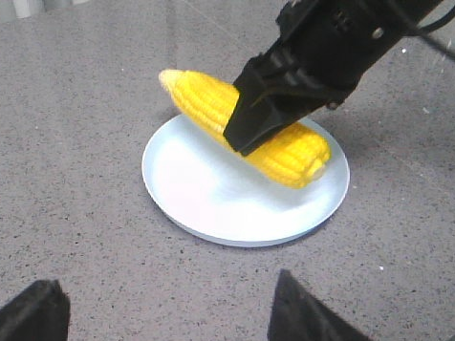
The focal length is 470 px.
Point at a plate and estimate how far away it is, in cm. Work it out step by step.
Location: (208, 190)
Edge pixels: (144, 178), (348, 185)
Apparent size = √((348 − 144)² + (185 − 178)²) = 204 px
Physical size ≈ 17.6 cm
Depth = focal length × physical size / apparent size = 470 × 17.6 / 204 = 40.5 cm
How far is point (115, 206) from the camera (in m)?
0.416
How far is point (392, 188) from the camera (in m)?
0.422
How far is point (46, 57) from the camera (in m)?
0.591
